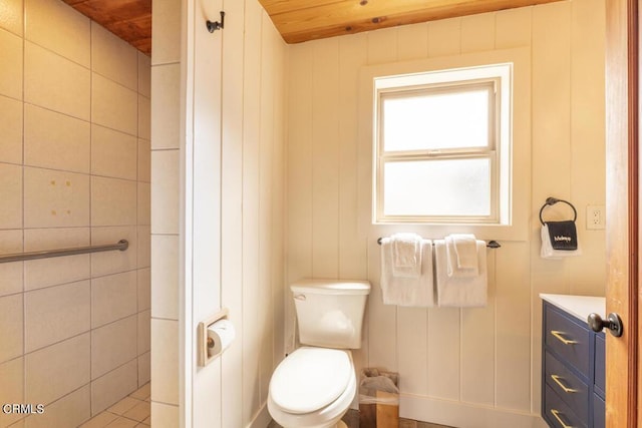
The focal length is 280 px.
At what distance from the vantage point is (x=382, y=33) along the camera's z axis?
5.59 ft

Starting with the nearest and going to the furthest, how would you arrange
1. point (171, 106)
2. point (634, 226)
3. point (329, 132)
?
point (634, 226) < point (171, 106) < point (329, 132)

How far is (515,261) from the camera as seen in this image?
1.51 meters

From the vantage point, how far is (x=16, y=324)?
4.33 ft

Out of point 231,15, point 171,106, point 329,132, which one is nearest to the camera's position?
point 171,106

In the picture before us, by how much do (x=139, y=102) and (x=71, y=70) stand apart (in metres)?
0.41

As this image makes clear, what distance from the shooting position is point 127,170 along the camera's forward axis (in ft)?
6.10

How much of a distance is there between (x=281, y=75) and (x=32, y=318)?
1887 mm

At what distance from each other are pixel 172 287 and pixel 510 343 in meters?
1.72

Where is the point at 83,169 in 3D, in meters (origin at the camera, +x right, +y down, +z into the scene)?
(-1.38, -0.26, 1.60)

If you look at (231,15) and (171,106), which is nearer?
(171,106)

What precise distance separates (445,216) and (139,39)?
2279mm

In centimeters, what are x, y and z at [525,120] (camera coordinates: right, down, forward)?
(109, -50, 148)

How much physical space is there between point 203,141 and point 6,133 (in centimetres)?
106

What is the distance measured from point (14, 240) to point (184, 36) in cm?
128

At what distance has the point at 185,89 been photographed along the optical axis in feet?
3.10

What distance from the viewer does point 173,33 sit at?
0.98 metres

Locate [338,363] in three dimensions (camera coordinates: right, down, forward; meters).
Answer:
(0.09, 0.73, 1.35)

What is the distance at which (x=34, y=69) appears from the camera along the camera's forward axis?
1.40 metres

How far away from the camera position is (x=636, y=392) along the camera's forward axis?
64cm

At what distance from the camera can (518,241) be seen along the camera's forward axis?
58.9 inches

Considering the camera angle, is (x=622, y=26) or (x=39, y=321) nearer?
(x=622, y=26)

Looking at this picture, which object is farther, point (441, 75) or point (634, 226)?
point (441, 75)
